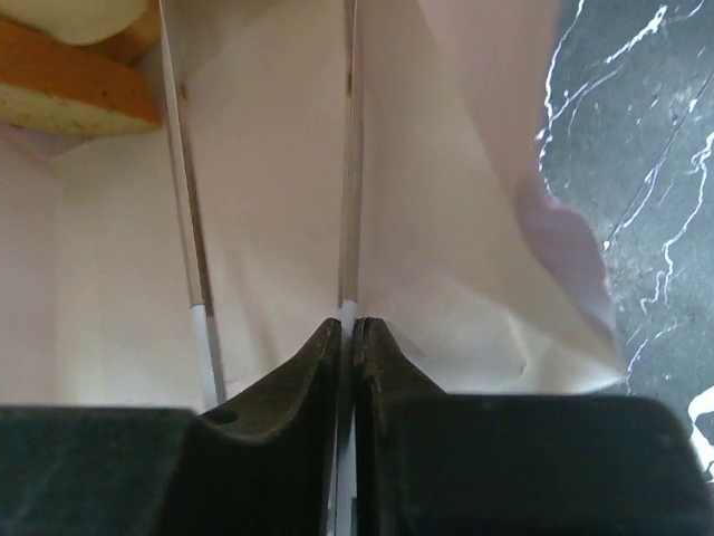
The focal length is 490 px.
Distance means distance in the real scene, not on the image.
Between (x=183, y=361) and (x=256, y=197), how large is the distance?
0.092 m

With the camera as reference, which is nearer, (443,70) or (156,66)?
(443,70)

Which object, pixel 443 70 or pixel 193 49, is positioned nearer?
pixel 443 70

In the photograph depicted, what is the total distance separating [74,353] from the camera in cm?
28.0

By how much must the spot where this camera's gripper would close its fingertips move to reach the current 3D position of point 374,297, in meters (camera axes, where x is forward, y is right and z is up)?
(0.065, 0.010, 0.006)

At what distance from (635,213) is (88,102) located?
0.243m

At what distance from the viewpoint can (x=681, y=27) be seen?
0.577 ft

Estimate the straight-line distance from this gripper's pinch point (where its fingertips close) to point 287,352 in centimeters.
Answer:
8.7

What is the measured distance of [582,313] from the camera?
0.182m

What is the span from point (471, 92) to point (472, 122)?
1.3 centimetres

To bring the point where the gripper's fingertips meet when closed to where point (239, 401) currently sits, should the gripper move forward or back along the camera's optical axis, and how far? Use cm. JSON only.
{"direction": "back", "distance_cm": 6.6}

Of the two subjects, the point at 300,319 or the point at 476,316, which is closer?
the point at 476,316

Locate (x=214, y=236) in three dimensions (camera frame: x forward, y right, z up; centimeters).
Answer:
(24.7, -7.2, 1.6)

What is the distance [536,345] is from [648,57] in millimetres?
118

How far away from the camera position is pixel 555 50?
19.2cm

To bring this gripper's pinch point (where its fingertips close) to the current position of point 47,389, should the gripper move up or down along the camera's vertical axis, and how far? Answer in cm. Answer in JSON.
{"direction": "down", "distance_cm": 5.1}

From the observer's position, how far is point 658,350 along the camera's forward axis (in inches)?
6.77

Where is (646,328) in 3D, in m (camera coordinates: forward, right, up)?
(0.174, 0.107, -0.023)

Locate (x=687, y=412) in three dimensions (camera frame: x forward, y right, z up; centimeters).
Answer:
(16.7, 11.9, -5.2)

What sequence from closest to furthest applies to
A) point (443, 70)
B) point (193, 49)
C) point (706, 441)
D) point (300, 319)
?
point (706, 441) → point (443, 70) → point (300, 319) → point (193, 49)

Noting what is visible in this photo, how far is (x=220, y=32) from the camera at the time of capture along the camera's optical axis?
0.815 ft

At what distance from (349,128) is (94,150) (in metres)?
0.156

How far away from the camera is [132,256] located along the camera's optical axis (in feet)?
0.874

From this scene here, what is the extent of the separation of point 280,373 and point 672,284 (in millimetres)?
151

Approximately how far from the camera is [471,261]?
0.198m

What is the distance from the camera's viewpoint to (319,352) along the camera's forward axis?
0.366 ft

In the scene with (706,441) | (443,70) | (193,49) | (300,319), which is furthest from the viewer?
(193,49)
